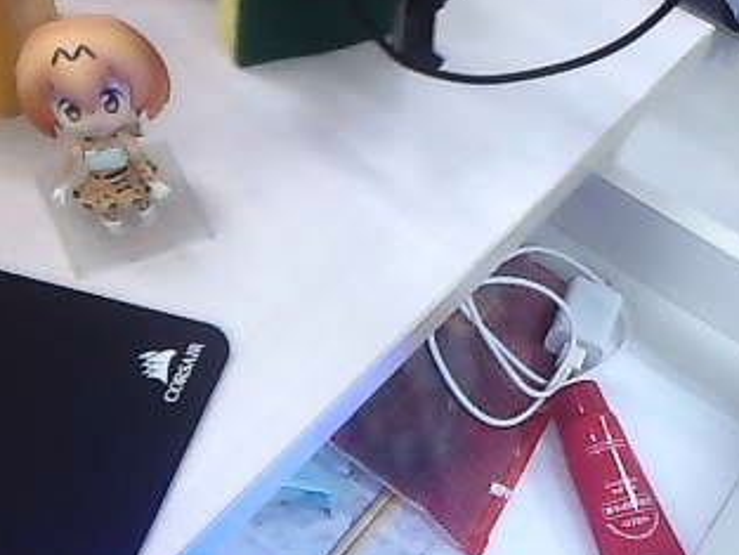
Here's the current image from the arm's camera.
Q: I want to know how far the surface at (312,355) is from the surface at (180,22). Roughly is fine.
A: about 22 centimetres
Q: Range to the surface at (404,355)? Roughly is fine.
A: about 47 centimetres
Q: Find the depth of the surface at (301,405). Roughly is fine.
A: about 43 centimetres
Q: Compute the depth of the surface at (312,355) in camera coordinates. Roughly is fine.
A: about 45 centimetres
Q: How much extra distance from the camera does the surface at (589,197) have compared with the surface at (334,119)? Roughly is fine.
A: about 13 centimetres
Q: From this vantage point, how far off is the surface at (180,22)? Roughly is fine.
A: about 57 centimetres
Q: Work out how far the surface at (664,218) is from the camera's viewpoint. Roughly is fine.
A: about 64 centimetres
Q: Measure the straight-line distance from the surface at (404,355) to the surface at (664,218). Roughly is fine.
A: about 24 centimetres
